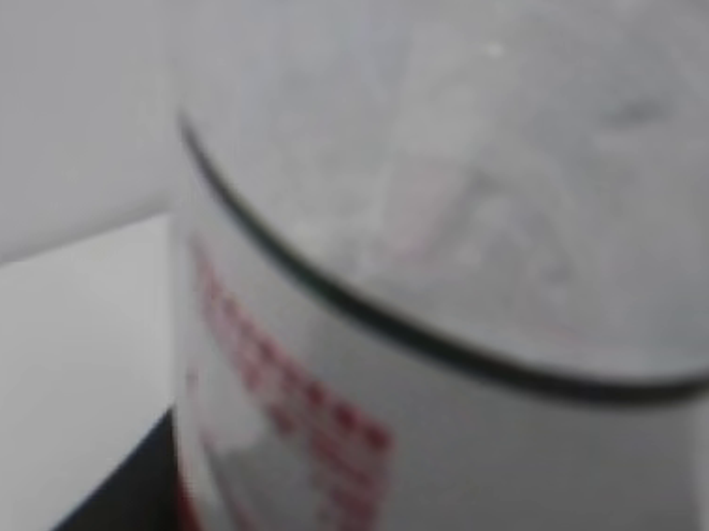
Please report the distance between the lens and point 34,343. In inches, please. 14.1 inches.
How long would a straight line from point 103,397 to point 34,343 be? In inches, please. 1.8 inches.
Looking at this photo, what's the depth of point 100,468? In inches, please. 11.9 inches.
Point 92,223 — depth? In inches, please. 17.0 inches.
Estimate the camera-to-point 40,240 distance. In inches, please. 16.5 inches.
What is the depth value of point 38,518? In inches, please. 11.2 inches.
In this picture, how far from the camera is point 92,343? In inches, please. 14.1 inches.
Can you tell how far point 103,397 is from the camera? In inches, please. 13.1 inches.
